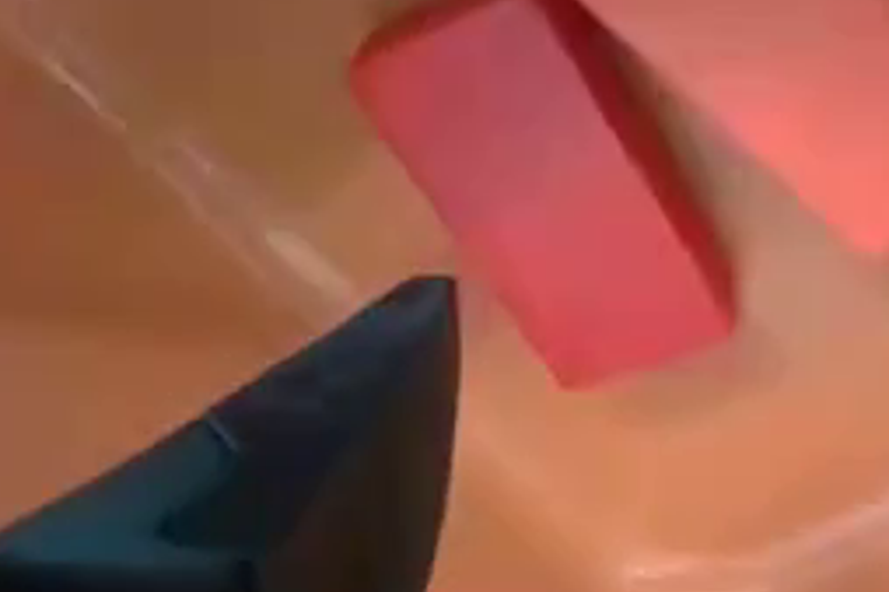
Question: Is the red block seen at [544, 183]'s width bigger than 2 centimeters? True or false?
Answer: True

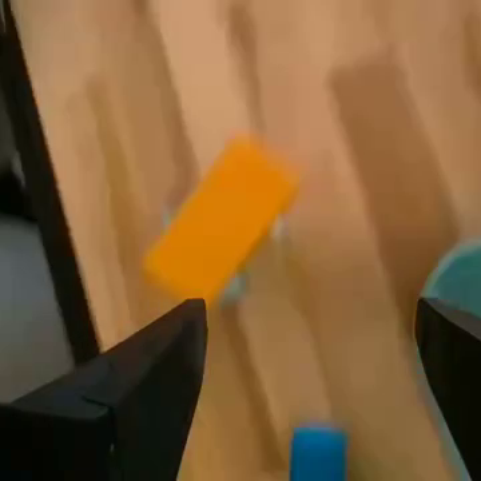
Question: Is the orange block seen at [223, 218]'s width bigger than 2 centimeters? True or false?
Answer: True

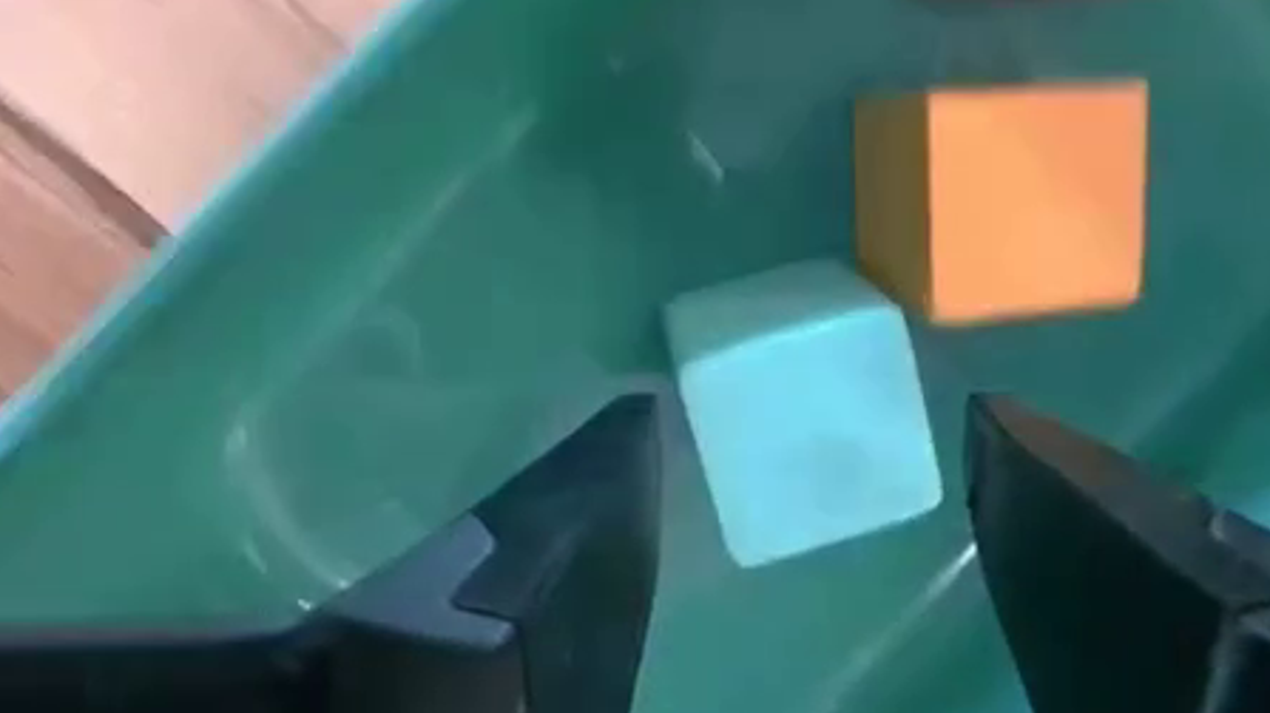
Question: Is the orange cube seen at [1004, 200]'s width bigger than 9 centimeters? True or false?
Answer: False

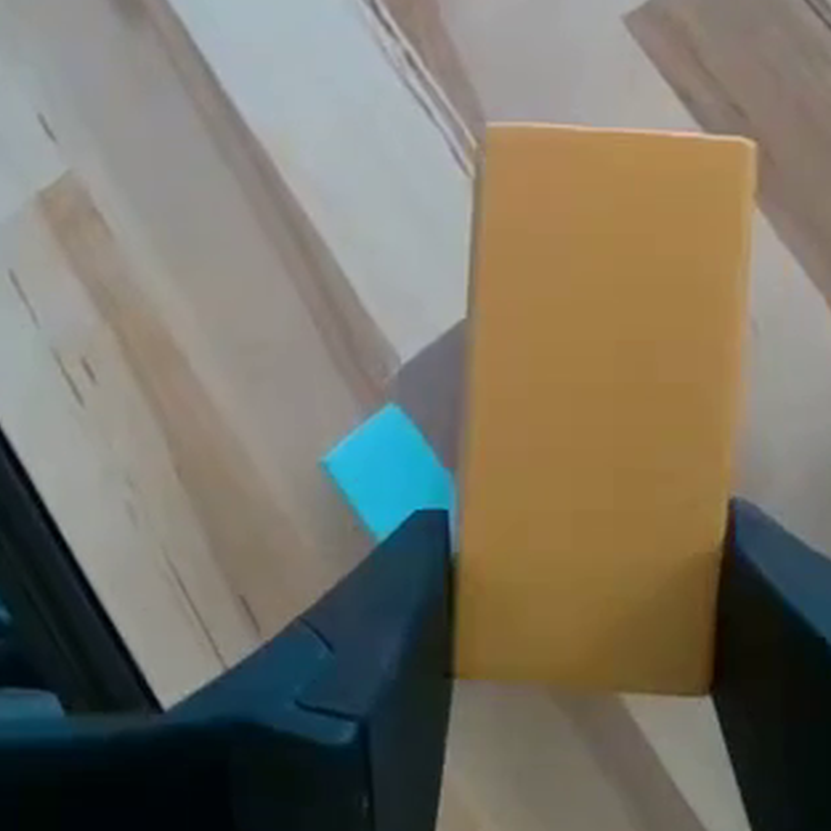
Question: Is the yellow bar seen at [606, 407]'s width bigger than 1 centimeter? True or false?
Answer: True

